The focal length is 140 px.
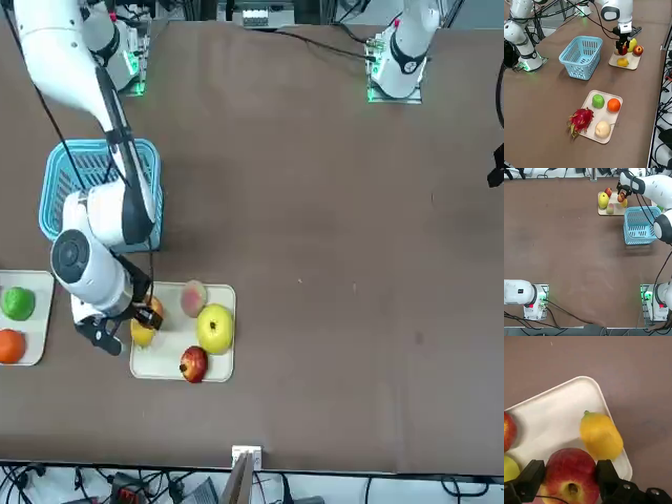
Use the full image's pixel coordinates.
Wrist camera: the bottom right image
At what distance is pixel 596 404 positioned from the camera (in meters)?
0.253

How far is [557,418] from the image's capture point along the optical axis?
25.7 centimetres

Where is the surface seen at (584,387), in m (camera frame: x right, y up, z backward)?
(-0.008, 0.059, -0.250)

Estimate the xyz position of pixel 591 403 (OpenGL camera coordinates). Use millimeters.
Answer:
(6, 31, -253)

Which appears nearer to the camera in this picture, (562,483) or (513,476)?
(562,483)

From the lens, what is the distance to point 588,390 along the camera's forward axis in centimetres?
25.1

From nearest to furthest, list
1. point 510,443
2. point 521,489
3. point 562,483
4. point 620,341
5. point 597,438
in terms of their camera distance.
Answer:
point 521,489
point 562,483
point 597,438
point 510,443
point 620,341

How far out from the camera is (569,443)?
0.261 metres

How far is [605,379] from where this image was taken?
0.250 meters

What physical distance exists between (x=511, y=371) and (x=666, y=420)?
30.6cm

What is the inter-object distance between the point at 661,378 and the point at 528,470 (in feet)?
0.839

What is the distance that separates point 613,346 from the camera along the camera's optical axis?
244 mm

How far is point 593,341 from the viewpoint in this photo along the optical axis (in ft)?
0.801

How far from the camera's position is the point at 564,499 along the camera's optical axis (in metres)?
0.121

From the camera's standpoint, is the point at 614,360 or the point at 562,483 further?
the point at 614,360

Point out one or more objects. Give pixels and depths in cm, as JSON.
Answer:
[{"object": "lemon", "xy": [601, 435], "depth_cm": 19.7}, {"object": "red apple", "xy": [569, 474], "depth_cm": 12.2}]

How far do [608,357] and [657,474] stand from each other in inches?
9.35

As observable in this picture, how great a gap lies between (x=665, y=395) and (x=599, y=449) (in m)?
0.159
